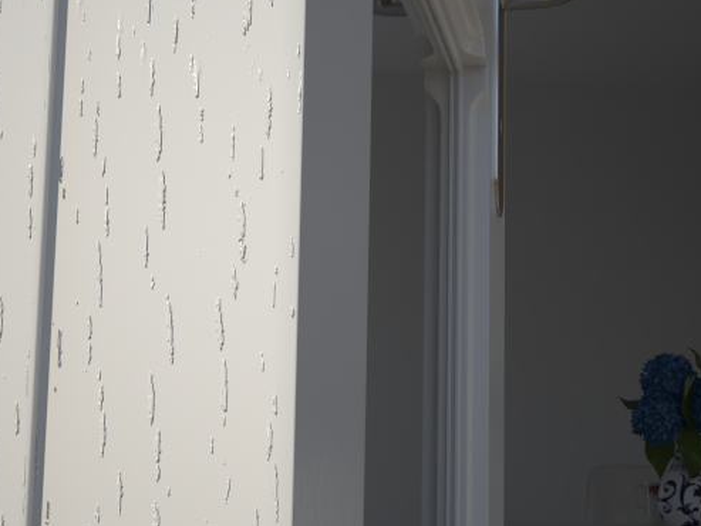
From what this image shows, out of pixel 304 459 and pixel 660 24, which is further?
pixel 660 24

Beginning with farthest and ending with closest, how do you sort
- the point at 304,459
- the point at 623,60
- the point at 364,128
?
the point at 623,60, the point at 364,128, the point at 304,459

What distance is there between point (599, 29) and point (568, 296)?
47.7 inches

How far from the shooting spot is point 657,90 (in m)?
5.87

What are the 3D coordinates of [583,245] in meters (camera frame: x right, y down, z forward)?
(1.05, -0.08, 5.70)

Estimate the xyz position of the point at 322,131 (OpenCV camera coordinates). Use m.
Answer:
(-0.01, -0.03, 0.32)

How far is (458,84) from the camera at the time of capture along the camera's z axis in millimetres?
729

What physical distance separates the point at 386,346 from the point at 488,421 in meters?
4.80

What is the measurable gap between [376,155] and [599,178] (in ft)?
3.39

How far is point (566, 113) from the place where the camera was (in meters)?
5.79

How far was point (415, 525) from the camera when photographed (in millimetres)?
5388

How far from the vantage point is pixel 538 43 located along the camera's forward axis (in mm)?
5313

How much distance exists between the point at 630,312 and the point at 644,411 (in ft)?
10.6

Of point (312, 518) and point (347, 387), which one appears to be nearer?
point (312, 518)

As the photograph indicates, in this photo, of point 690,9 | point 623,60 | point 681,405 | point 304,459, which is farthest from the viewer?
point 623,60

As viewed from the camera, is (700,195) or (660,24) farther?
(700,195)

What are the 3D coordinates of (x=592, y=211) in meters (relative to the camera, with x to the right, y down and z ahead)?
(1.10, -0.23, 5.73)

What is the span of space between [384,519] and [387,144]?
1.65 meters

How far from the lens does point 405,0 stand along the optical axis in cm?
66

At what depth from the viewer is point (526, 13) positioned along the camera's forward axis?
498 cm

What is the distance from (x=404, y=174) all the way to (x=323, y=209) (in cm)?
534

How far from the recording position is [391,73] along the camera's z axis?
5707 millimetres

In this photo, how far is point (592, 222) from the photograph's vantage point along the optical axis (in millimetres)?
5721
